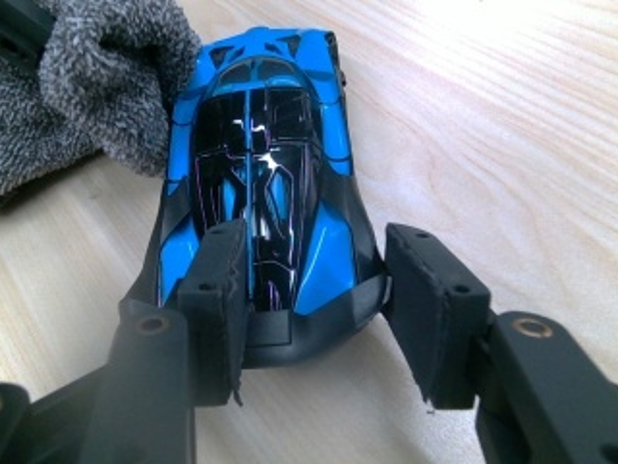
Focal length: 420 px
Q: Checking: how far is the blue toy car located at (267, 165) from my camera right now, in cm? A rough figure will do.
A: 12cm
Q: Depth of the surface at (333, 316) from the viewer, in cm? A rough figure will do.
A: 9cm
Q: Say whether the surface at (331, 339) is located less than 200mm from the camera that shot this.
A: yes
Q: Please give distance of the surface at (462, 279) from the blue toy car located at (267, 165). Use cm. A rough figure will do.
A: 7cm
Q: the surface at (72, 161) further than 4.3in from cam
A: yes
